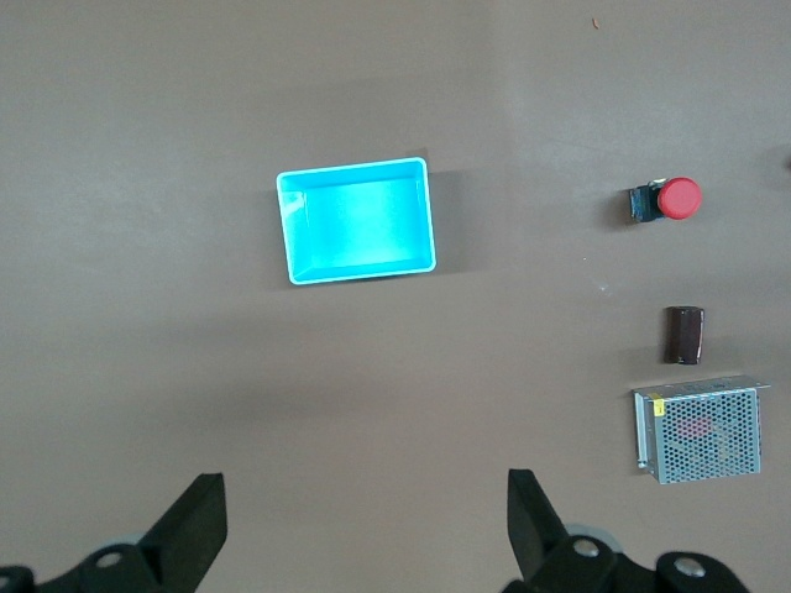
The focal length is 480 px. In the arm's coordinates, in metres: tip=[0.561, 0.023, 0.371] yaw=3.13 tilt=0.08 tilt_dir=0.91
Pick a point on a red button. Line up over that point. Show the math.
Red button: at (680, 194)
Spot straight below the gripper: (406, 305)
Error right in the picture ≈ 0.259 m
Error up in the picture ≈ 0.115 m
Picture right, in the arm's axes = (cos(yaw), sin(yaw)) = (cos(3.13), sin(3.13)) = (-1.000, 0.012)
Picture up, in the arm's axes = (-sin(yaw), cos(yaw)) = (-0.012, -1.000)
Move = error right · picture right + error up · picture up = 0.259 · (-1.000, 0.012) + 0.115 · (-0.012, -1.000) = (-0.260, -0.112) m
Goal = tip + move = (0.561, 0.023) + (-0.260, -0.112) = (0.301, -0.089) m
Length of the move = √((-0.260)² + (-0.112)²) = 0.283 m
Lined up to begin with (within 0.02 m)? 0.283 ≥ 0.02, so no
